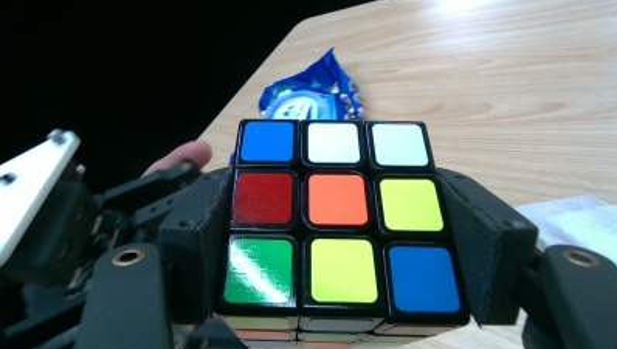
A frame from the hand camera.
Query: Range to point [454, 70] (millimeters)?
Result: 338
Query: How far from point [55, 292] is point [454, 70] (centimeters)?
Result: 35.9
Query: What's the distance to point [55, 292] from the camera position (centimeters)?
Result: 15.6
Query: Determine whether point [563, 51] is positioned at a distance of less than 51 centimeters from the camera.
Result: Yep.
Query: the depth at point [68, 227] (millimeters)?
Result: 152
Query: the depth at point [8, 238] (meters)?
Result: 0.125
